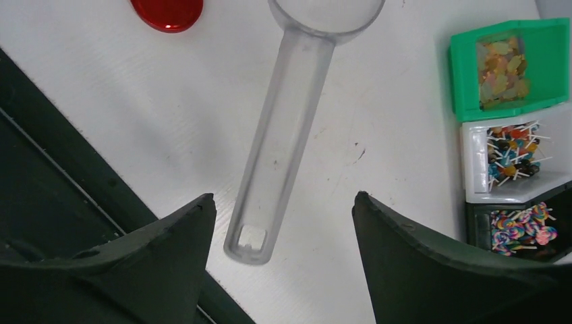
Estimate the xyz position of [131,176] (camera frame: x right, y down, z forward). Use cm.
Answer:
(-14.6, 1.1, 27.2)

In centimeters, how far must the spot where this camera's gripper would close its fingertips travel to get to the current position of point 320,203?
21.5

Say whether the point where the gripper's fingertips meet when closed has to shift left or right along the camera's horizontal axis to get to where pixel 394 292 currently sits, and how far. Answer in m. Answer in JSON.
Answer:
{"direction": "right", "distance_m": 0.036}

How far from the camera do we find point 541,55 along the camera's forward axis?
43.8 cm

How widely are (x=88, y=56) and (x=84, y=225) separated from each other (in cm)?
15.1

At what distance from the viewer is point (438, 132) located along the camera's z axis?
0.43 m

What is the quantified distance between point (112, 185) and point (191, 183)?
70 millimetres

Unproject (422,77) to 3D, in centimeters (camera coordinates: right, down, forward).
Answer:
(19.5, -12.4, 41.5)

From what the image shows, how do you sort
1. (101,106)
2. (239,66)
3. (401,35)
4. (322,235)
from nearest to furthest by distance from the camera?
(101,106) < (239,66) < (322,235) < (401,35)

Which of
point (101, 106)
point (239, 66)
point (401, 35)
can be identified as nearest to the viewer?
point (101, 106)

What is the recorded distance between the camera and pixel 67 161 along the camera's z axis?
25.3cm

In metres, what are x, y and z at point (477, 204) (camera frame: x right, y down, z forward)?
(0.277, 0.057, 0.419)

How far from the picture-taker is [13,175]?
23.9 cm

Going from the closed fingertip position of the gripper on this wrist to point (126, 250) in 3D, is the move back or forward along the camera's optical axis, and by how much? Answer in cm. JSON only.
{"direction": "back", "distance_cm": 7.2}

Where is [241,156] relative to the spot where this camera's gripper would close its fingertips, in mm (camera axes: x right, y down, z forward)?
(-48, -26, 165)

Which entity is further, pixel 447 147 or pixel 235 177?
pixel 447 147

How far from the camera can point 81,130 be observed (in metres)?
0.25

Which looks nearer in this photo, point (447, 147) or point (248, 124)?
point (248, 124)

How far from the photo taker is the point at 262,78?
318mm

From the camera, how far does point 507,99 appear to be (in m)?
0.45

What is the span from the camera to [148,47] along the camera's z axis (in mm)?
272

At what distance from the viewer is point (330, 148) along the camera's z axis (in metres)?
0.36

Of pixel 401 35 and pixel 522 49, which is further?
pixel 522 49

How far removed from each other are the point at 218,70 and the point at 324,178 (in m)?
0.17

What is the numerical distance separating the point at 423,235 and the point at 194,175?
0.25 meters

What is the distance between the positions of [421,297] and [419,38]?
425 millimetres

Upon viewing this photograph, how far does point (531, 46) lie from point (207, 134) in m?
0.51
